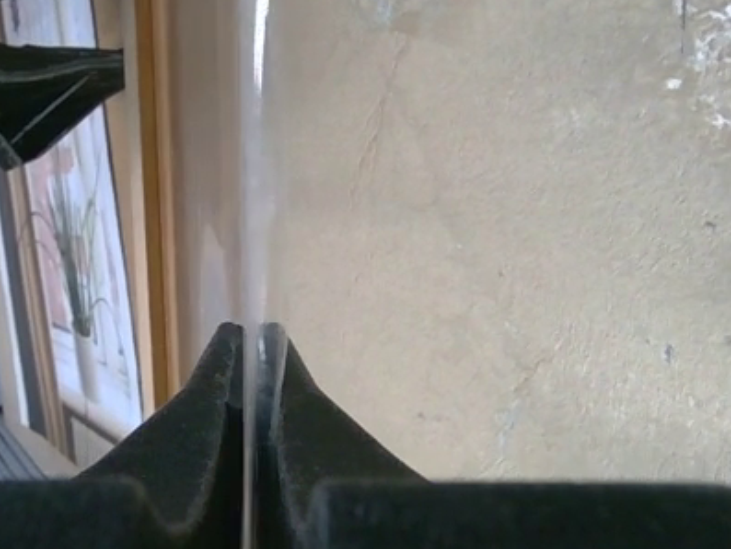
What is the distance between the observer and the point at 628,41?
18.6 centimetres

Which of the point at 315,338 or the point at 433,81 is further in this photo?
the point at 315,338

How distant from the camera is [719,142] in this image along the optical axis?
0.574 ft

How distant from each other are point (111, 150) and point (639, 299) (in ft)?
1.052

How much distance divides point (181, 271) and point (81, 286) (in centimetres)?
16.1

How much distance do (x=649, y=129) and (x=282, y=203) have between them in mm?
155

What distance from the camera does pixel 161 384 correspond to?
41.4 centimetres

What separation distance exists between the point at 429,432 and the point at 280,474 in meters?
0.188

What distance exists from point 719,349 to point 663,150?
45 mm

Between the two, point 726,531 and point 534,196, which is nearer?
point 726,531

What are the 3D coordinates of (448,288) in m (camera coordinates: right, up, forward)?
(0.024, -0.004, 0.245)

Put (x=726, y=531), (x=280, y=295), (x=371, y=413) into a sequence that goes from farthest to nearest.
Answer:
1. (x=280, y=295)
2. (x=371, y=413)
3. (x=726, y=531)

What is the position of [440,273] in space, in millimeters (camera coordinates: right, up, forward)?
(22, 0, 247)

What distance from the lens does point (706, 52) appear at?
0.570ft

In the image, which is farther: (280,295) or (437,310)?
(280,295)

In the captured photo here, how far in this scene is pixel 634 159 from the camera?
0.627 feet

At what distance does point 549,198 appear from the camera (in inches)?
8.28

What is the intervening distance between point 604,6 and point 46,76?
233mm

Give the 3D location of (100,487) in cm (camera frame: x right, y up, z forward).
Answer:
(-1.2, -0.9, 3.4)

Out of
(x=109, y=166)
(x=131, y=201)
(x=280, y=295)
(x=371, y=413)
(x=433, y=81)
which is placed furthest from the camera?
(x=109, y=166)

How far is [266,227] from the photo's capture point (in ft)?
1.051

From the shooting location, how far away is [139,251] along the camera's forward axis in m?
0.398

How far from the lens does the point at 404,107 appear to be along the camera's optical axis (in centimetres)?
24.6
